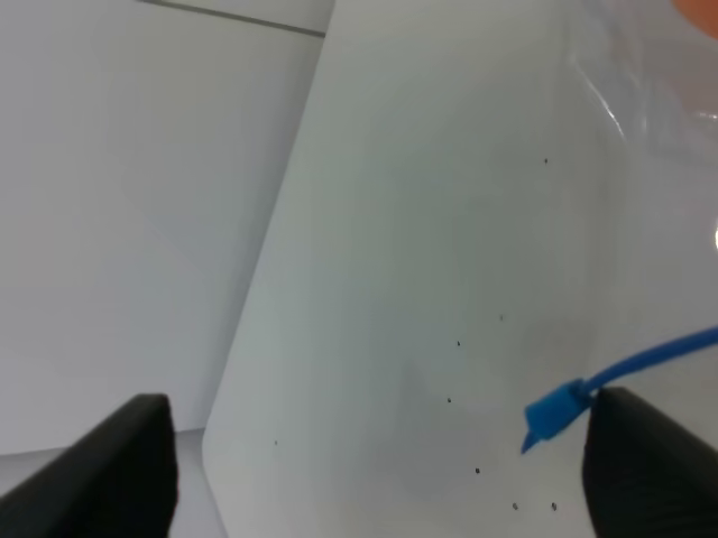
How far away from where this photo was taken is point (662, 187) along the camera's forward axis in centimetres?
26.2

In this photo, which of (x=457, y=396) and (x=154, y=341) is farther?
(x=154, y=341)

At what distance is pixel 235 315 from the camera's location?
0.604 m

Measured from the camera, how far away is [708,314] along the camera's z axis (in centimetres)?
25.0

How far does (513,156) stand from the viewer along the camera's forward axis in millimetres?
325

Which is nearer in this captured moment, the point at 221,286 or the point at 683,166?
the point at 683,166

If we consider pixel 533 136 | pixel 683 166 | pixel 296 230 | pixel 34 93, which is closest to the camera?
pixel 683 166

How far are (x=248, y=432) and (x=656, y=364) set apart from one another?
434 millimetres

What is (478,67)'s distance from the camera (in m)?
0.337

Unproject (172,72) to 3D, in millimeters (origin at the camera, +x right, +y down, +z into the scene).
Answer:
(-120, -124, 443)

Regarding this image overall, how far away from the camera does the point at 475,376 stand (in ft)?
1.179

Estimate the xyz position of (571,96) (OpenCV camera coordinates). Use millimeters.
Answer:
(92, -72, 296)

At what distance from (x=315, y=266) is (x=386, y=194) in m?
0.103

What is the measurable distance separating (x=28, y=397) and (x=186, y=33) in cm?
33.1

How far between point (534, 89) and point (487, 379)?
0.476ft

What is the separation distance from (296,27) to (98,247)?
0.213 meters

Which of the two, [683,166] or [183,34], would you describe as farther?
[183,34]

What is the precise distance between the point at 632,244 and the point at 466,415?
0.450 feet

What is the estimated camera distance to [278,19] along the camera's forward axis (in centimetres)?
45.1

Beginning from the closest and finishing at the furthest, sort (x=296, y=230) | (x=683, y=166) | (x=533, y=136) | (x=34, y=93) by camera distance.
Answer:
(x=683, y=166) < (x=533, y=136) < (x=34, y=93) < (x=296, y=230)

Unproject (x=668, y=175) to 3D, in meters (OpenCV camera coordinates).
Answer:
(0.117, -0.034, 0.260)

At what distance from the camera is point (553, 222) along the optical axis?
30.9 cm

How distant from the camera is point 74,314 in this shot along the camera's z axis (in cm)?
53.3
